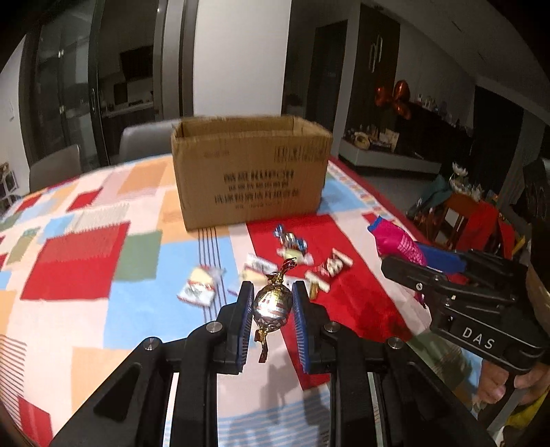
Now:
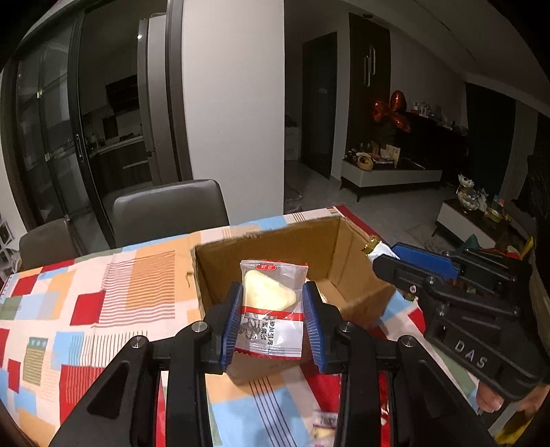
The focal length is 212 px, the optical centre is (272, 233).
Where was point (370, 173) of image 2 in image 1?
[366, 153]
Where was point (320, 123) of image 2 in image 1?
[324, 104]
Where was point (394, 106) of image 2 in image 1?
[397, 94]
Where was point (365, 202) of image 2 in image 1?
hidden
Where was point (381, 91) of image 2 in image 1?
[386, 80]
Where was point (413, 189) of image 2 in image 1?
[410, 177]
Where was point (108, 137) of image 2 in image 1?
[117, 103]
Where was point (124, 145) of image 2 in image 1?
[132, 111]
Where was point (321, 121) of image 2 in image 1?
[325, 102]
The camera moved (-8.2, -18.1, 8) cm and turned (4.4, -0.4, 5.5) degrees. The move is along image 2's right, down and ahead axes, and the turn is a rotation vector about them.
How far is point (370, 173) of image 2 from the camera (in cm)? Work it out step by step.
In image 1: (366, 153)
Lens distortion: too large to triangulate
Estimated depth ~ 208.4 cm
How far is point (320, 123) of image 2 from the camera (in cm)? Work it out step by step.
In image 1: (324, 104)
Lens distortion: too large to triangulate
Estimated depth ~ 267.8 cm
